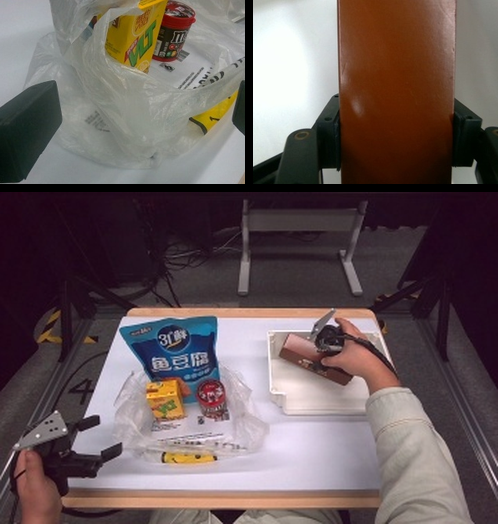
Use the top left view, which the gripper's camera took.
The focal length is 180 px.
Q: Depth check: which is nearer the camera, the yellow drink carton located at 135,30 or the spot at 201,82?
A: Comparing how far the yellow drink carton located at 135,30 and the spot at 201,82 are from the camera, the nearer is the yellow drink carton located at 135,30.
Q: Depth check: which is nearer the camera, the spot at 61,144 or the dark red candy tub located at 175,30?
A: Comparing how far the spot at 61,144 and the dark red candy tub located at 175,30 are from the camera, the nearer is the spot at 61,144.
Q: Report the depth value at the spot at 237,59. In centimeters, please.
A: The spot at 237,59 appears at a camera distance of 29.4 centimeters.
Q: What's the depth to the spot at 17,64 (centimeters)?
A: The distance between the lens and the spot at 17,64 is 25.7 centimeters.
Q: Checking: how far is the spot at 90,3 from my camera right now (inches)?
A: The camera is separated from the spot at 90,3 by 5.0 inches.
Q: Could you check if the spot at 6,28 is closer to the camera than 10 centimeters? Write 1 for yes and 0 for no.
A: 0
